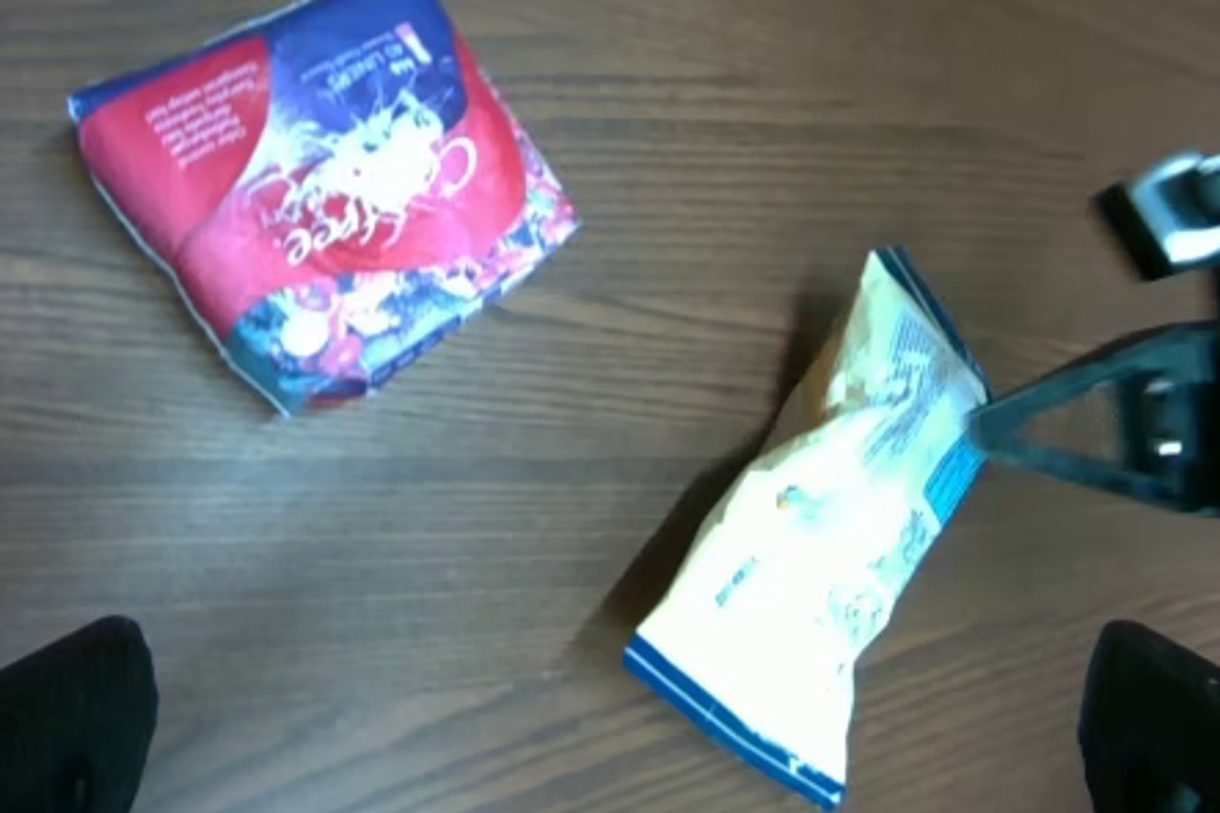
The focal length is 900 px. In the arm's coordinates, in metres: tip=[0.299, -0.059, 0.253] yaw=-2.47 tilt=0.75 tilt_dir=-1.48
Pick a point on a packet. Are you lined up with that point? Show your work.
Packet: at (816, 533)
Spot straight below the gripper: (267, 538)
Error right in the image: about 0.228 m
Error up in the image: about 0.001 m
Image right, in the arm's axes = (cos(yaw), sin(yaw)) = (cos(-2.47), sin(-2.47)) = (-0.783, -0.622)
Image up, in the arm's axes = (-sin(yaw), cos(yaw)) = (0.622, -0.783)
Move = error right * image right + error up * image up = 0.228 * (-0.783, -0.622) + 0.001 * (0.622, -0.783) = (-0.178, -0.143) m
Target = tip + move = (0.299, -0.059) + (-0.178, -0.143) = (0.121, -0.202) m
Distance to move = sqrt((-0.178)^2 + (-0.143)^2) = 0.228 m
Lined up (within 0.02 m)? 0.228 >= 0.02, so no
